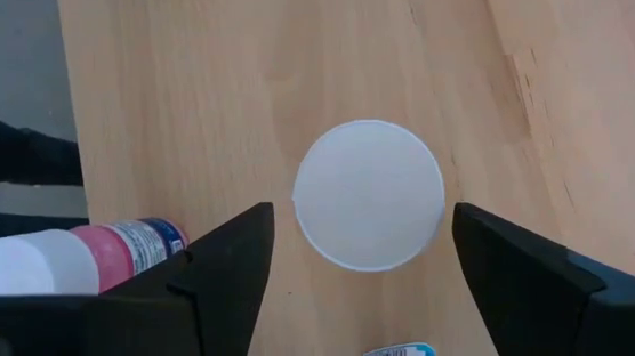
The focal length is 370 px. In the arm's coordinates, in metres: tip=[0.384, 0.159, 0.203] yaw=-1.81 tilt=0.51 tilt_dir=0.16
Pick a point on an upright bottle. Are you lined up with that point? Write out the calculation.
Upright bottle: pixel (369, 195)
Going straight down, the gripper lands at: (369, 216)
Error right in the image ≈ 0.001 m
Error up in the image ≈ 0.006 m
Image right, in the arm's axes = (cos(yaw), sin(yaw)) = (cos(-1.81), sin(-1.81)) = (-0.237, -0.972)
Image up, in the arm's axes = (-sin(yaw), cos(yaw)) = (0.972, -0.237)
Move = error right × image right + error up × image up = 0.001 × (-0.237, -0.972) + 0.006 × (0.972, -0.237) = (0.006, -0.002) m
Goal = tip + move = (0.384, 0.159) + (0.006, -0.002) = (0.390, 0.157) m
Distance to move = √(0.006² + (-0.002)²) = 0.006 m
Lined up (within 0.02 m)? 0.006 < 0.02, so yes
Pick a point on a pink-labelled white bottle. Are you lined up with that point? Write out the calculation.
Pink-labelled white bottle: pixel (74, 256)
Going straight down, the gripper lands at: (369, 216)
Error right in the image ≈ -0.096 m
Error up in the image ≈ -0.014 m
Image right, in the arm's axes = (cos(yaw), sin(yaw)) = (cos(-1.81), sin(-1.81)) = (-0.237, -0.972)
Image up, in the arm's axes = (-sin(yaw), cos(yaw)) = (0.972, -0.237)
Move = error right × image right + error up × image up = -0.096 × (-0.237, -0.972) + (-0.014) × (0.972, -0.237) = (0.009, 0.097) m
Goal = tip + move = (0.384, 0.159) + (0.009, 0.097) = (0.393, 0.256) m
Distance to move = √(0.009² + 0.097²) = 0.097 m
Lined up (within 0.02 m)? 0.097 ≥ 0.02, so no
